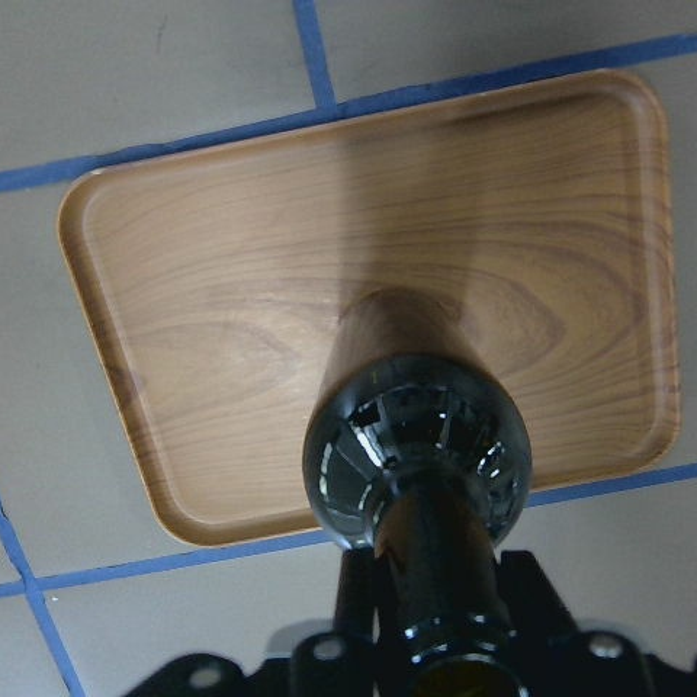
**What's the left-right and up-down distance between where the gripper is pointing and the tray at <514, 204>? Reply in plain English.**
2.1 inches to the right and 4.5 inches up to line up with the tray at <514, 204>.

**If the hand keeps moving straight where it points, how far until the fingertips are level with the tray at <514, 204>? Reply in plain English.**
8.0 inches from the fingertips.

